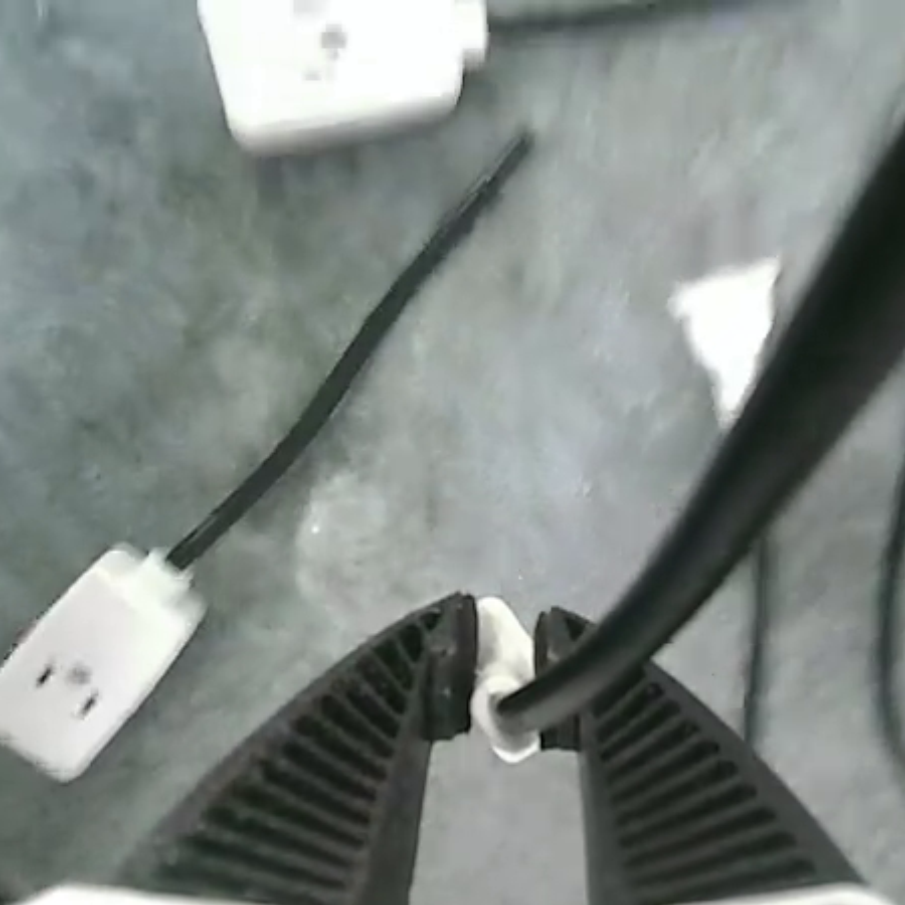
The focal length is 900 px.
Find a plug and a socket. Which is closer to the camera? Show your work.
Plug: at (495, 660), depth ≈ 12.8 cm
Socket: at (340, 61), depth ≈ 18.6 cm
Depths: 12.8 < 18.6
Closer: plug
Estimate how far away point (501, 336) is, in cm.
21.9
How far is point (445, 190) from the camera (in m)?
0.212
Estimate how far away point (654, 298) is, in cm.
21.8
